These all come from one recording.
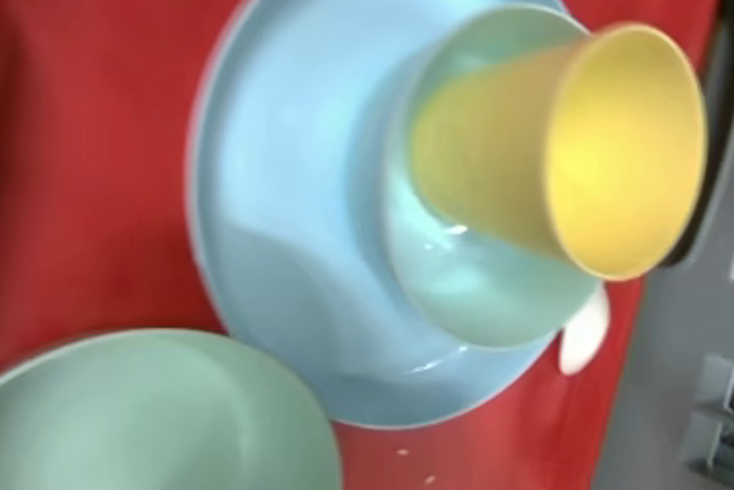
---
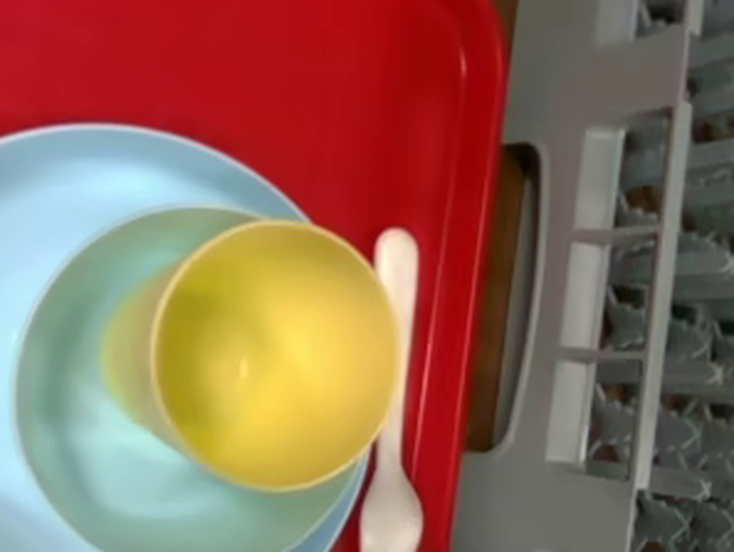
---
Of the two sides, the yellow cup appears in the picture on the left.
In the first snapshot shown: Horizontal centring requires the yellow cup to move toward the left.
